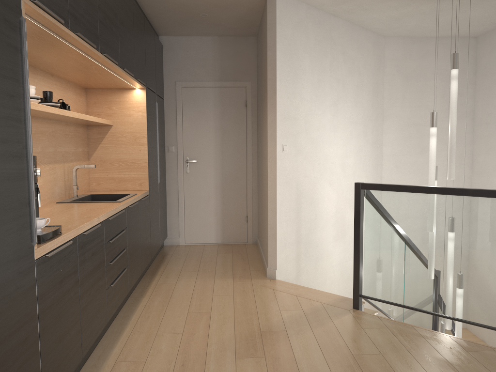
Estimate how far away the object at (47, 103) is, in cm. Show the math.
Endpoints: (38, 103), (59, 103)
Physical size ≈ 14.8 cm
Size in the image = 59 - 38 = 21 px
Focal length ≈ 430 px
Depth = focal length × physical size / size in the image = 430 × 14.8 / 21 = 303.0 cm
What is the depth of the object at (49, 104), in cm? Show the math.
Endpoints: (38, 103), (60, 104)
Physical size ≈ 15.7 cm
Size in the image = √((60 - 38)² + (104 - 103)²) = 22 px
Depth = focal length × physical size / size in the image = 430 × 15.7 / 22 = 306.9 cm
